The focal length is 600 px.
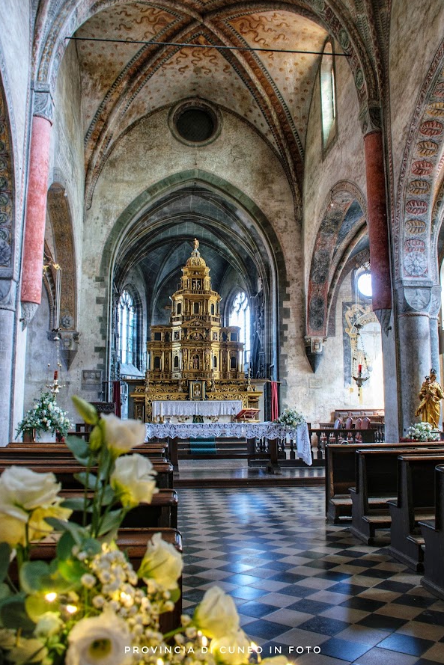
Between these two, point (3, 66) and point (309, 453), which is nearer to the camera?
point (3, 66)

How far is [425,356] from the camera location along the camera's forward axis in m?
10.6

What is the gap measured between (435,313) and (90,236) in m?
11.6

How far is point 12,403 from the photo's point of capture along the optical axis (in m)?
9.75

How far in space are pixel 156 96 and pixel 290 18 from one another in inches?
199

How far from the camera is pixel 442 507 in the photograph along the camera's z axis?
4.21m

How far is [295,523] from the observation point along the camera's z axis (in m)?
6.86

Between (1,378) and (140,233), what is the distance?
15119 mm

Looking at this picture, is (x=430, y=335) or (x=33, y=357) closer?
(x=430, y=335)

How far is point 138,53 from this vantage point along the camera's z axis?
54.8 ft

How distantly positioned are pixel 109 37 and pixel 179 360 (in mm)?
11444

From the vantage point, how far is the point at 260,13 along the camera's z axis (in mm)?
15413

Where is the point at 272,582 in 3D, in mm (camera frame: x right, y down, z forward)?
(376, 1872, 4469)

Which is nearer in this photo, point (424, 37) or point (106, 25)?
point (424, 37)

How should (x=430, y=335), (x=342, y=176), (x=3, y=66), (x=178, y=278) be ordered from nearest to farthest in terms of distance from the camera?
1. (x=3, y=66)
2. (x=430, y=335)
3. (x=342, y=176)
4. (x=178, y=278)

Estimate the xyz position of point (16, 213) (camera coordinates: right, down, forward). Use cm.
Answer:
(-344, -199, 1001)

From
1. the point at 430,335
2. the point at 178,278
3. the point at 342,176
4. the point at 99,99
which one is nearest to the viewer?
the point at 430,335

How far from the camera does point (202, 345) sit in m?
23.0

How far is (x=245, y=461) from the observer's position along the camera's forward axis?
14564 mm

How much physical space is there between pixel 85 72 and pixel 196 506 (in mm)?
13540

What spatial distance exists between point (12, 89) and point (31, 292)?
128 inches

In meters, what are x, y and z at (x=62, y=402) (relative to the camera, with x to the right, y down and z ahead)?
(-4.74, 2.07, 17.78)

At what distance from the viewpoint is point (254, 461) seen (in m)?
13.3
